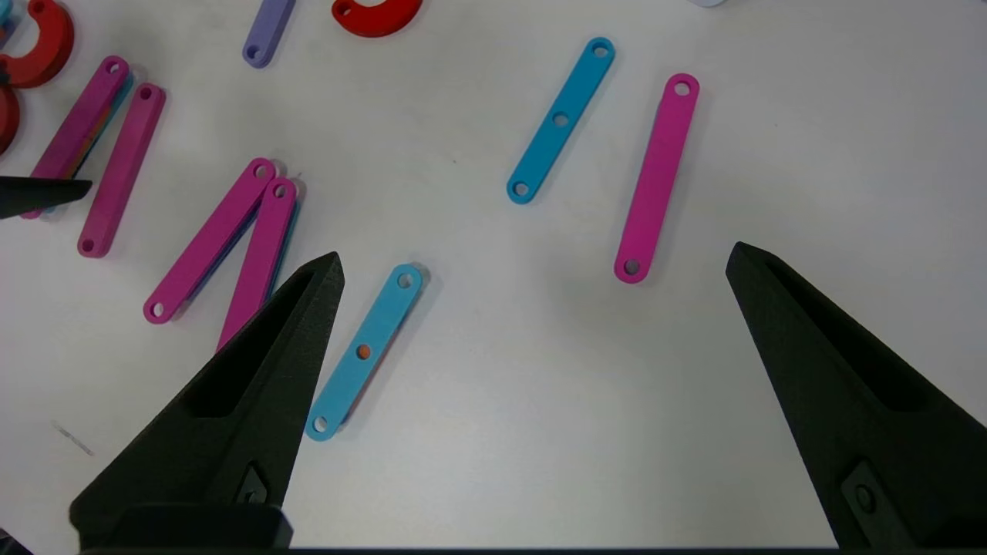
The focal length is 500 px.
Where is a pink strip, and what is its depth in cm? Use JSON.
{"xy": [652, 193], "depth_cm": 29.7}
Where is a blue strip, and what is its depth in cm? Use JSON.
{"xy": [594, 62], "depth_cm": 31.4}
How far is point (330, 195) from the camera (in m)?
0.332
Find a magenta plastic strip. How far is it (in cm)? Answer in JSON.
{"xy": [220, 230], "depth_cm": 32.7}
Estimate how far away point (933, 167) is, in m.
0.292
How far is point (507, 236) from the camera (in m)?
0.315
